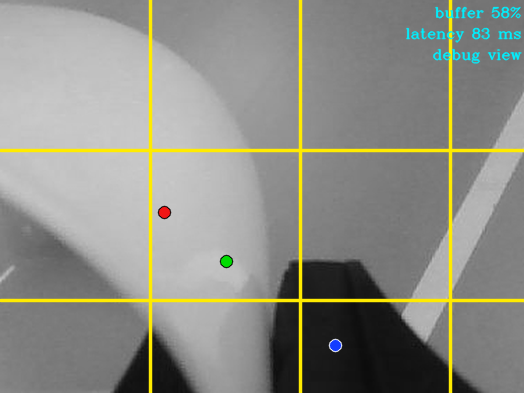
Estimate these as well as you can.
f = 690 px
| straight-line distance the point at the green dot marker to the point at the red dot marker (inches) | 0.5 |
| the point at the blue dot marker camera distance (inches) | 3.8 |
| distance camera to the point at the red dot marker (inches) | 4.2 |
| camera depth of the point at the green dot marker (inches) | 4.4 |
